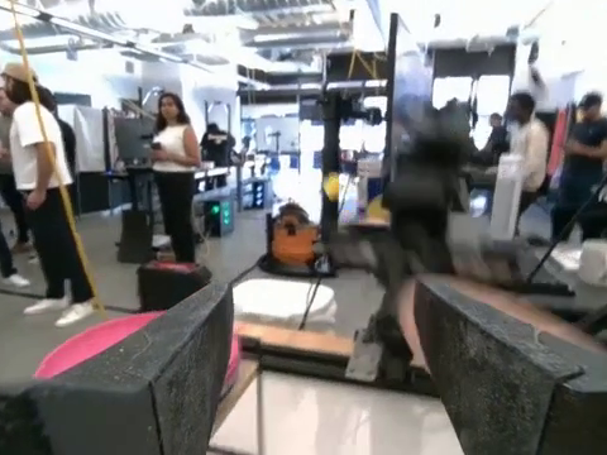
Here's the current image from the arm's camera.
Determine the left-right offset of the pink plate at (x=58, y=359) from the fingertips. Give it in mm. A rough figure will do. left by 251
Seen from my wrist camera, is the pink plate above or below my line, and how far (mm)? A rough figure will do. down by 211
how far ahead of the gripper tips is the pink plate along its axis
Give it in mm. A rough figure will do. Just the number. 250
